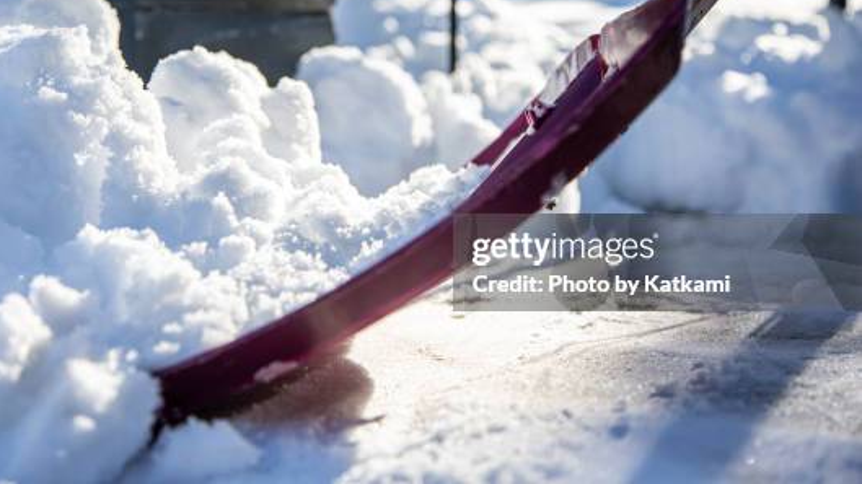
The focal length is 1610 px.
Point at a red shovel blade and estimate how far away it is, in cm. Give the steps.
Location: (507, 189)
Edge pixels: (165, 419), (683, 28)
Apparent span = sqrt((683 - 165)**2 + (419 - 28)**2) = 649 px
True span ~ 38.0 cm
Depth = focal length * true span / apparent span = 1610 * 38.0 / 649 = 94.3 cm
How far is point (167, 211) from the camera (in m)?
1.03
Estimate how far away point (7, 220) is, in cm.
102.6
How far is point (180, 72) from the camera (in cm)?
121.5
